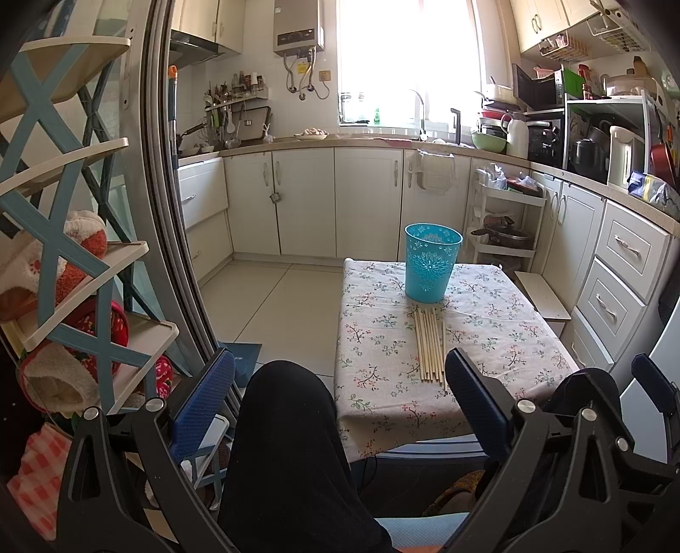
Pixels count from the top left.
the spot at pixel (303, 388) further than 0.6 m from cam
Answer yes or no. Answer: no
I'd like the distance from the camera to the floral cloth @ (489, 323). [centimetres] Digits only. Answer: 51.1
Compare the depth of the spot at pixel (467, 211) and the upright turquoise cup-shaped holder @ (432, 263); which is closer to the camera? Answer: upright turquoise cup-shaped holder @ (432, 263)
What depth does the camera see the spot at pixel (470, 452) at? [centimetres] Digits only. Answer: 60.5
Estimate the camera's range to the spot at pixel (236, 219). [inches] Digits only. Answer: 63.9
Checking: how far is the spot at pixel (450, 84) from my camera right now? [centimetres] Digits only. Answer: 139.4
